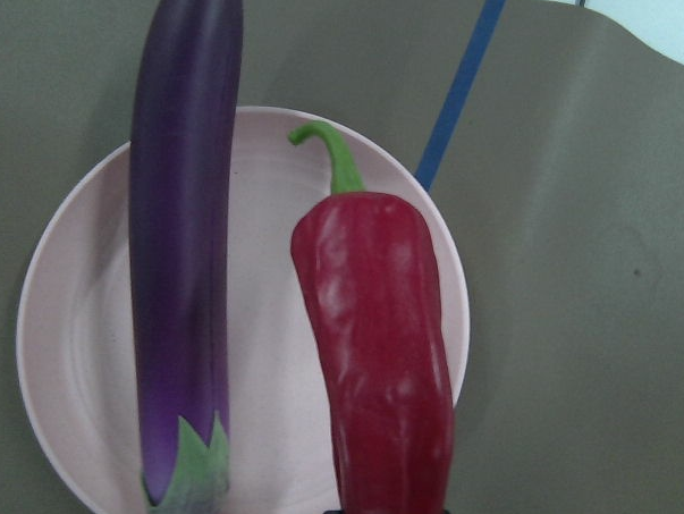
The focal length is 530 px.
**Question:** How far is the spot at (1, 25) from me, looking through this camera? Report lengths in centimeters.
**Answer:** 28.4 centimeters

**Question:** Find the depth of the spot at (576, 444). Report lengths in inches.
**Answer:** 10.3 inches

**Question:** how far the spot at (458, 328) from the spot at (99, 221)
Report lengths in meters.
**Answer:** 0.174 meters

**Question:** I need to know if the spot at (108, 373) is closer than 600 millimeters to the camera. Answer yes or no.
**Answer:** Yes

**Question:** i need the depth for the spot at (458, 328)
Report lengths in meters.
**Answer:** 0.243 meters

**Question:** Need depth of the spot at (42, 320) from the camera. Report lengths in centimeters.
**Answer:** 23.6 centimeters

